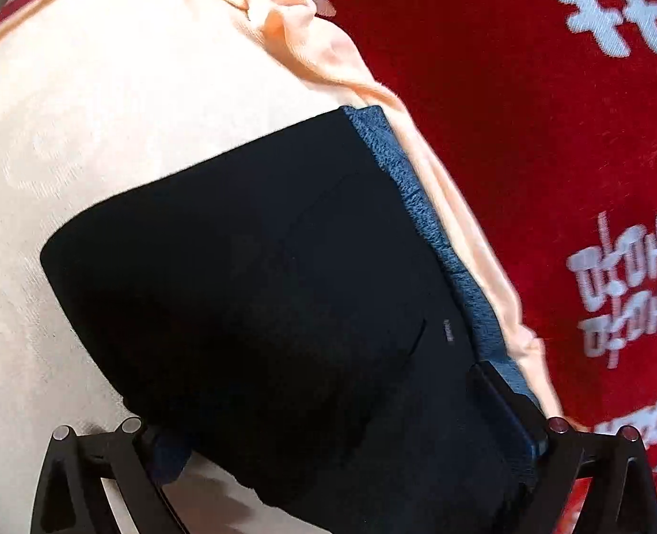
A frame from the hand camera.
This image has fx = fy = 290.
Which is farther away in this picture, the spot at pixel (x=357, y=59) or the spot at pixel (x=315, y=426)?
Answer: The spot at pixel (x=357, y=59)
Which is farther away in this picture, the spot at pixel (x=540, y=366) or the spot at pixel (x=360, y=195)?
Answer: The spot at pixel (x=540, y=366)
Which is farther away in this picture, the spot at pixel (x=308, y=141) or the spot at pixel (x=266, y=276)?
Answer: The spot at pixel (x=308, y=141)
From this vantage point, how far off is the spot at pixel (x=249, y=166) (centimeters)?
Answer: 12.6 cm
